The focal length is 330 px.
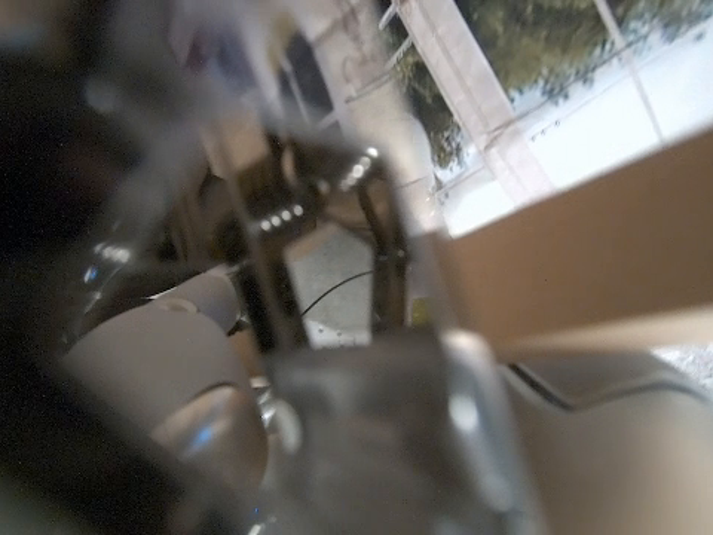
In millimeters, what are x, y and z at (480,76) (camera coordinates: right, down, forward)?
(108, -154, 303)

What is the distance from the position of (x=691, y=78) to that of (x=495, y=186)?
142 millimetres

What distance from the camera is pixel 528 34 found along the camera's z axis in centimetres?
27.5

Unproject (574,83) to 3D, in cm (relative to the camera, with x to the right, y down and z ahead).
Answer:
(17.1, -13.3, 27.8)

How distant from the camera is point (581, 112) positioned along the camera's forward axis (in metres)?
0.288

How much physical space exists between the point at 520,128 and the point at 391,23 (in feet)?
0.495

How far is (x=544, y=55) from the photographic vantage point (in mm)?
277

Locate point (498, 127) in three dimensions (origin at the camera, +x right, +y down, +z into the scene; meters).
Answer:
(0.128, -0.117, 0.314)

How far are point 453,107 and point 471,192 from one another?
0.079m

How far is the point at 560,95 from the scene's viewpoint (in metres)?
0.285

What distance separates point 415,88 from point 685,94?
20.4 centimetres

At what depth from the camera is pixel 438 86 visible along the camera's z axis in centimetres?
32.3

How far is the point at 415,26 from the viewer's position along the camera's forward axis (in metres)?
0.311

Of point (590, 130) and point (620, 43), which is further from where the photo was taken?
point (590, 130)

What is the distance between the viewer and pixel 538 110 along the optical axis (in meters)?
0.296

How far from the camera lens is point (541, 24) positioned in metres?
0.268

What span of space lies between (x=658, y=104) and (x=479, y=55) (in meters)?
0.140

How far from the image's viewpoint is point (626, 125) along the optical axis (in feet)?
0.945

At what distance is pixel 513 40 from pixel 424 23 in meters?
0.078
